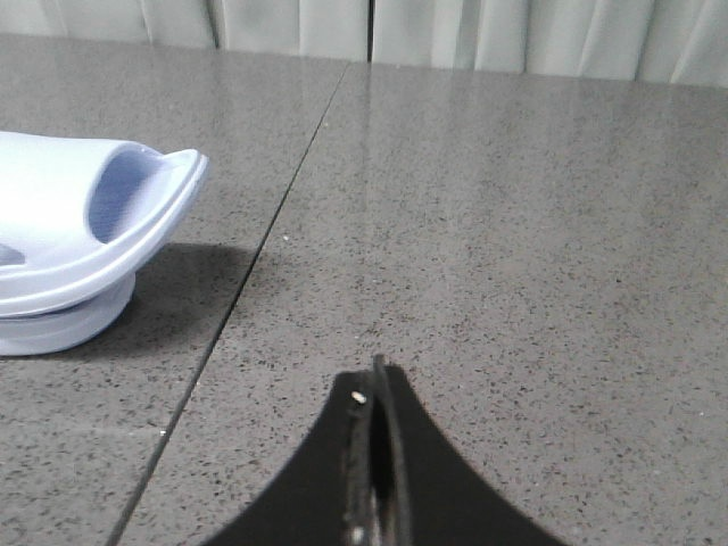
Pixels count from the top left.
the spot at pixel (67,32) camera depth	29.9 inches.
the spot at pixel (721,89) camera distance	26.7 inches.
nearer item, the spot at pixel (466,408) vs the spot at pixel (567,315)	The spot at pixel (466,408).
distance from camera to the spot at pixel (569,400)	11.2 inches.
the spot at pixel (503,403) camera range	11.0 inches.
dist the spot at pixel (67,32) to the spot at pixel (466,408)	29.9 inches.
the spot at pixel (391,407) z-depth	3.7 inches.
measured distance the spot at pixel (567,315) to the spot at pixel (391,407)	10.6 inches.
